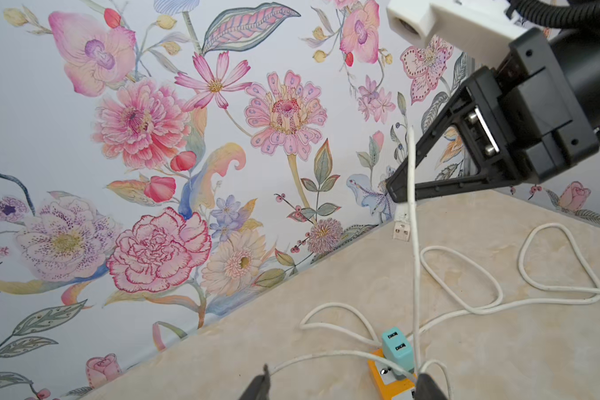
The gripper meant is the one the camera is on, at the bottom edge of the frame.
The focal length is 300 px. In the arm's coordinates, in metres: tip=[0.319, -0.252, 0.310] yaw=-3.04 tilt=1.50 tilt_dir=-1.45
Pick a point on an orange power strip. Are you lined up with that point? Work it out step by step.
Orange power strip: at (396, 389)
Spot straight below the gripper: below the picture
Gap right in the picture ≈ 0.019 m
Gap up in the picture ≈ 0.159 m
Picture right, in the arm's axes = (cos(yaw), sin(yaw)) = (cos(-3.04), sin(-3.04)) = (-0.995, -0.101)
Picture up, in the arm's axes = (-sin(yaw), cos(yaw)) = (0.101, -0.995)
Move = gap right × picture right + gap up × picture up = 0.019 × (-0.995, -0.101) + 0.159 × (0.101, -0.995) = (-0.003, -0.160) m
Goal = tip + move = (0.319, -0.252) + (-0.003, -0.160) = (0.316, -0.412) m
Distance to move = √((-0.003)² + (-0.160)²) = 0.160 m
Lined up (within 0.02 m)? 0.160 ≥ 0.02, so no
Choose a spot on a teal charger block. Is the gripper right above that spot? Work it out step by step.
Teal charger block: at (396, 345)
Spot straight below the gripper: below the picture
Gap right in the picture ≈ 0.026 m
Gap up in the picture ≈ 0.186 m
Picture right, in the arm's axes = (cos(yaw), sin(yaw)) = (cos(-3.04), sin(-3.04)) = (-0.995, -0.101)
Picture up, in the arm's axes = (-sin(yaw), cos(yaw)) = (0.101, -0.995)
Move = gap right × picture right + gap up × picture up = 0.026 × (-0.995, -0.101) + 0.186 × (0.101, -0.995) = (-0.007, -0.188) m
Goal = tip + move = (0.319, -0.252) + (-0.007, -0.188) = (0.312, -0.440) m
Distance to move = √((-0.007)² + (-0.188)²) = 0.188 m
Lined up (within 0.02 m)? 0.188 ≥ 0.02, so no
